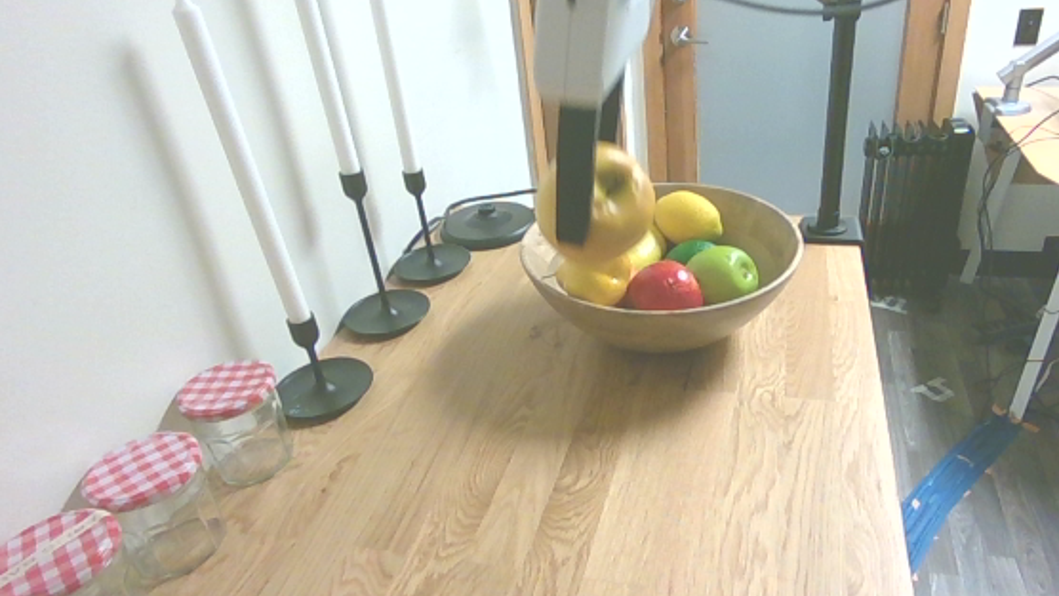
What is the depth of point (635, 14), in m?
0.457
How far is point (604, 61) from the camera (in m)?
0.374
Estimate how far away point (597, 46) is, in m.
0.362
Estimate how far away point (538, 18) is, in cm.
36.2
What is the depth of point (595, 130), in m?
0.429
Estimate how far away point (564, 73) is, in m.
0.369
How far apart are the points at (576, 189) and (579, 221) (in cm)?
2.3
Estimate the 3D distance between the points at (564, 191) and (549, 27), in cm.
11.6
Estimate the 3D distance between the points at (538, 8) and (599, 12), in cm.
3.0
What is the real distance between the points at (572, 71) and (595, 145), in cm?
7.1
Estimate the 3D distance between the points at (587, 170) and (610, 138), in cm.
8.3
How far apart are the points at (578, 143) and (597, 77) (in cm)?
7.1
